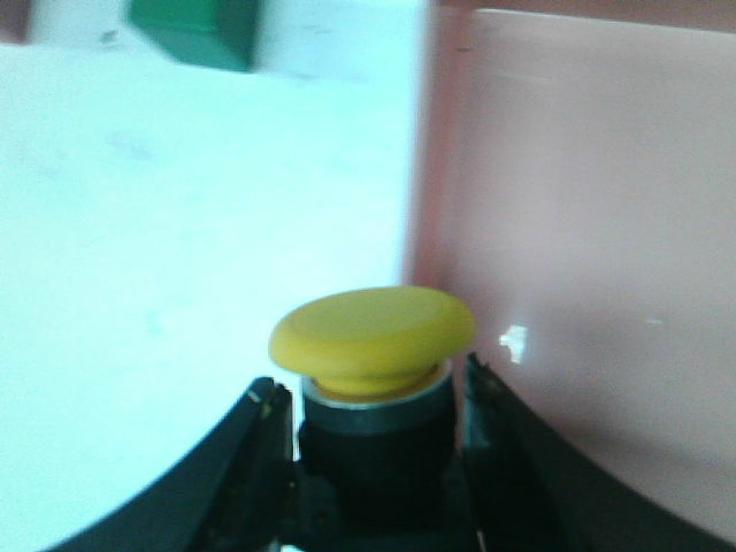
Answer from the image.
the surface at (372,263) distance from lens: 11.9 inches.
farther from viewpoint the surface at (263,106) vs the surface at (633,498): The surface at (263,106).
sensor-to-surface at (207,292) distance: 12.4 inches.
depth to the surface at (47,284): 13.0 inches.
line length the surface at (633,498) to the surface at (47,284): 13.3 inches.
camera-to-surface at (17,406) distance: 12.9 inches.
